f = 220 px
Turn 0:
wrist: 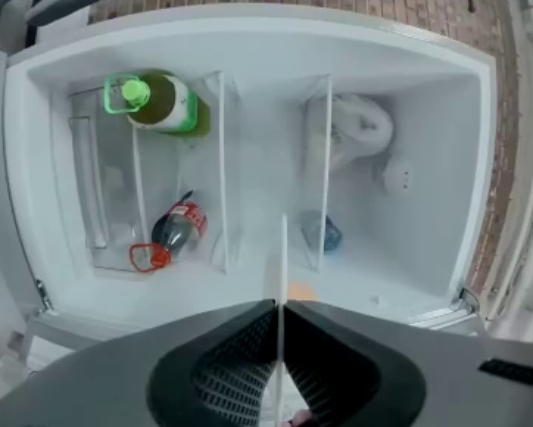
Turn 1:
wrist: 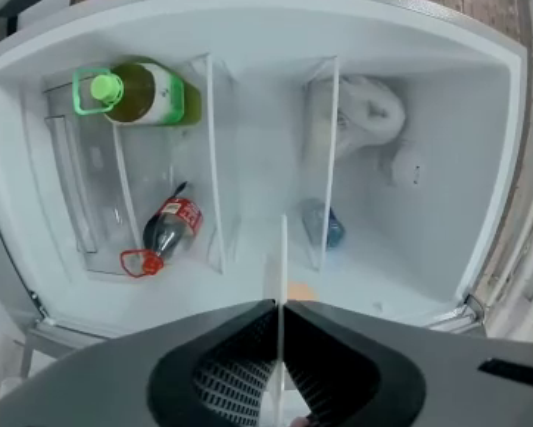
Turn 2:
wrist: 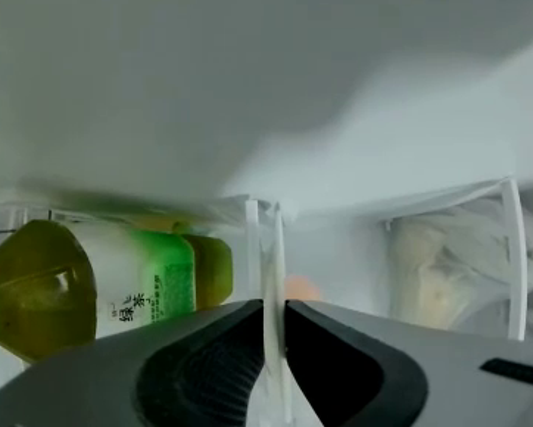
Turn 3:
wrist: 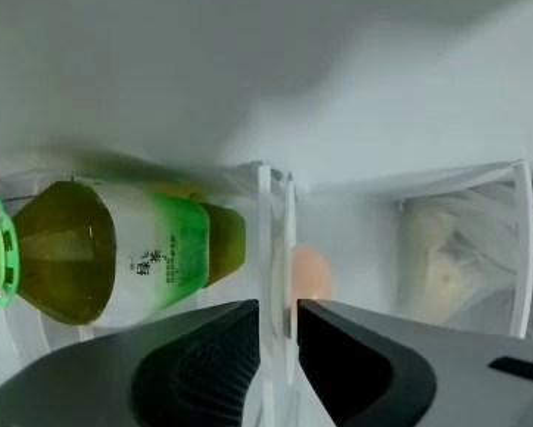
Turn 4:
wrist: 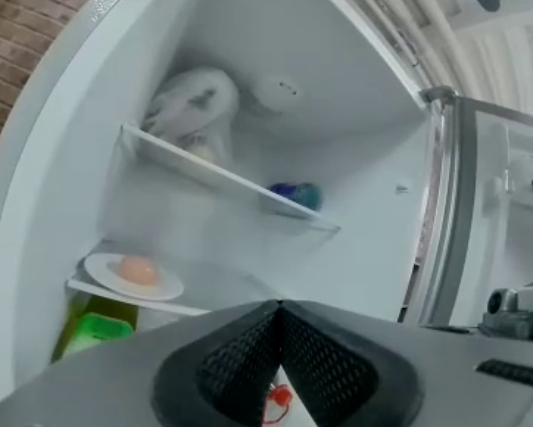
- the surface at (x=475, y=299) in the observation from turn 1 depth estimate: 306 millimeters
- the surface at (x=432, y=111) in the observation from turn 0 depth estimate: 344 millimeters
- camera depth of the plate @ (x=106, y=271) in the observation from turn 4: 283 millimeters
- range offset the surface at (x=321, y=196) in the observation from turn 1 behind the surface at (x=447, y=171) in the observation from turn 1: 367 millimeters
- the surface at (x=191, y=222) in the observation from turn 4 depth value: 567 millimeters
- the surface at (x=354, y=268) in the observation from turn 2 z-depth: 393 millimeters
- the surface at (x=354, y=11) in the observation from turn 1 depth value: 154 millimeters
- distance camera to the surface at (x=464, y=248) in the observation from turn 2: 243 millimeters
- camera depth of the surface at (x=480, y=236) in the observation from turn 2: 219 millimeters
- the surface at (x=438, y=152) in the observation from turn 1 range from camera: 339 millimeters
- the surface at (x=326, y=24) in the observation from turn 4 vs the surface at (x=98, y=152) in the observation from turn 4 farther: The surface at (x=326, y=24) in the observation from turn 4
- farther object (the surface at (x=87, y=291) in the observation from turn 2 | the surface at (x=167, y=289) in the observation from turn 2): The surface at (x=167, y=289) in the observation from turn 2
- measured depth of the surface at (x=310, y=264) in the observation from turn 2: 403 millimeters
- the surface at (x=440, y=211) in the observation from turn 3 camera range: 273 millimeters
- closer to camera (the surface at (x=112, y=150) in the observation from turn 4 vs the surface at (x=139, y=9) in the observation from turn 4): The surface at (x=139, y=9) in the observation from turn 4
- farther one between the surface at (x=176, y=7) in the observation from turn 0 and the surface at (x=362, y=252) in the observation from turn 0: The surface at (x=362, y=252) in the observation from turn 0
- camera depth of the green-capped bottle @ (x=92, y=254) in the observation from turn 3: 99 millimeters
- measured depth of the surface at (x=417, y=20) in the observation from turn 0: 621 millimeters
